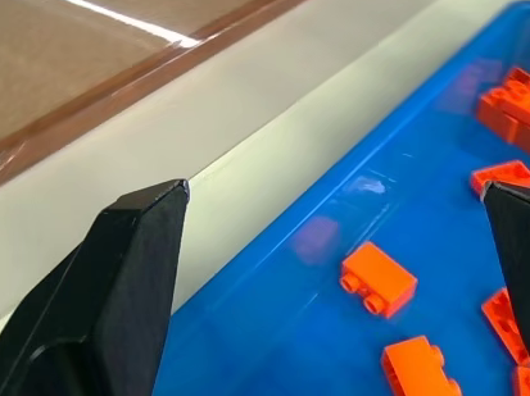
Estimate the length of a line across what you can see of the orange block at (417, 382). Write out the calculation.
Actual size ≈ 2.2 cm
Opposite edges: (394, 393), (443, 371)
Size in pixels = √((443 − 394)² + (393 − 371)²) = 54 px
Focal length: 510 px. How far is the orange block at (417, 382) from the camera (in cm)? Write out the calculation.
Distance from the camera = focal length × actual size / size in pixels = 510 × 2.2 / 54 = 20.8 cm
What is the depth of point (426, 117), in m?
0.262
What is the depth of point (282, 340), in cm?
22.6
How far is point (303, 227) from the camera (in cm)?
20.5
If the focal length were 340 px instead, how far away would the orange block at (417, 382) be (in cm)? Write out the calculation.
Distance from the camera = focal length × actual size / size in pixels = 340 × 2.2 / 54 = 13.9 cm
